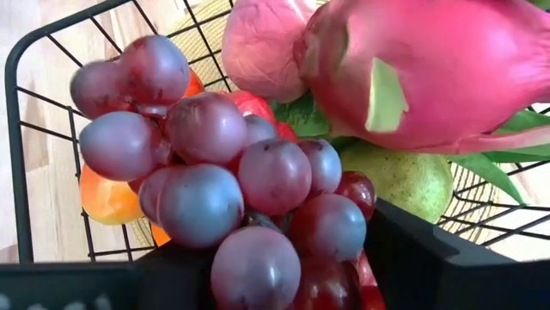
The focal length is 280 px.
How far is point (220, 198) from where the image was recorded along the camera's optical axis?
6.4 cm

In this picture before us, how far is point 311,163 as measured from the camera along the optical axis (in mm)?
78

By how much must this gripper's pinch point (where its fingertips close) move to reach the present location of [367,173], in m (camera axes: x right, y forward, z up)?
(0.045, 0.069, 0.007)

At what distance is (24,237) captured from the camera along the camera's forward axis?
131 millimetres

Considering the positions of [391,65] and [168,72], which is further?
[391,65]

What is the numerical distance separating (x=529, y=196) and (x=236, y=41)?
0.26 metres

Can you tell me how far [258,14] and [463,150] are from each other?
0.433 feet

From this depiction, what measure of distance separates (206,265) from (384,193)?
0.13 m

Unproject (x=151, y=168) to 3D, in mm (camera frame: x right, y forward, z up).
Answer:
(-34, 74, -4)

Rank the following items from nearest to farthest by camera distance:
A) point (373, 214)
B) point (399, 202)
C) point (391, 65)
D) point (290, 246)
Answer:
1. point (290, 246)
2. point (373, 214)
3. point (391, 65)
4. point (399, 202)

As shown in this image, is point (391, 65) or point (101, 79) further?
point (391, 65)

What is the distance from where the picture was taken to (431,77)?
11.2 centimetres

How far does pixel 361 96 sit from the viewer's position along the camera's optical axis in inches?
4.99

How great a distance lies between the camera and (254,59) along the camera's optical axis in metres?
0.17

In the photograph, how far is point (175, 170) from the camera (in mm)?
69

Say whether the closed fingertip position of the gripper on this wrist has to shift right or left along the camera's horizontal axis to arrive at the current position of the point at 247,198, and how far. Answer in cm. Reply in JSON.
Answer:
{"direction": "left", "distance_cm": 1.9}

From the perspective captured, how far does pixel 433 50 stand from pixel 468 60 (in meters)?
0.01

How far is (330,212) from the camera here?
72 millimetres

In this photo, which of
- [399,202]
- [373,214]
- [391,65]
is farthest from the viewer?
[399,202]

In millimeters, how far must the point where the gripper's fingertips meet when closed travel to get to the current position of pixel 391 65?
66

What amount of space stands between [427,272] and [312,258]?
0.087 feet

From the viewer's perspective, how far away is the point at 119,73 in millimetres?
76

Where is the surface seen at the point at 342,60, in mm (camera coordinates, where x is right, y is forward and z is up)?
(28, 125, 42)

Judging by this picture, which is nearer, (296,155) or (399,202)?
(296,155)

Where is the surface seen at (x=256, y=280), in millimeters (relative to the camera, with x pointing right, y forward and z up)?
(-5, 56, -25)

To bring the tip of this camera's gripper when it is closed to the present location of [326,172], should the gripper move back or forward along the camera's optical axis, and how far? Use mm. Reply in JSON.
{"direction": "back", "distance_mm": 31}

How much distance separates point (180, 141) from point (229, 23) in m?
0.13
